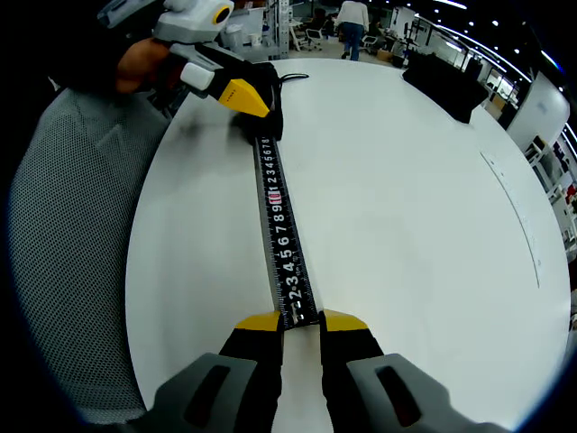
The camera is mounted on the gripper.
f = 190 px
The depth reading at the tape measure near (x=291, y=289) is twelve centimetres.
